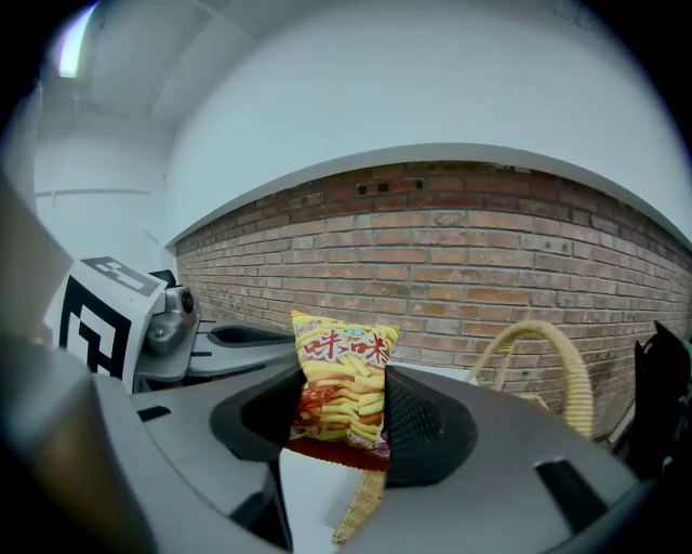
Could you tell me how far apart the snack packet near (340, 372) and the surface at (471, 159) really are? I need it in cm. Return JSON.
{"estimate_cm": 61.8}
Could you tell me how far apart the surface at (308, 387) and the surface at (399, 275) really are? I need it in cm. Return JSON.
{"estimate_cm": 50.5}
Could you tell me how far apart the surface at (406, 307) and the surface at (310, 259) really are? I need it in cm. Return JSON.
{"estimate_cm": 41.4}
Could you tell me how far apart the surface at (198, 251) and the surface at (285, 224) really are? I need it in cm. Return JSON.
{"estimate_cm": 106.4}
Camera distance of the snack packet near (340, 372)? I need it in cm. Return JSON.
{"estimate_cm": 7.8}
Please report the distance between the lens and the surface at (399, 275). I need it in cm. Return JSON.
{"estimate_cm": 53.0}
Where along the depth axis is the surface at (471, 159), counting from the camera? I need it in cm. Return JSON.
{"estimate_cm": 33.2}
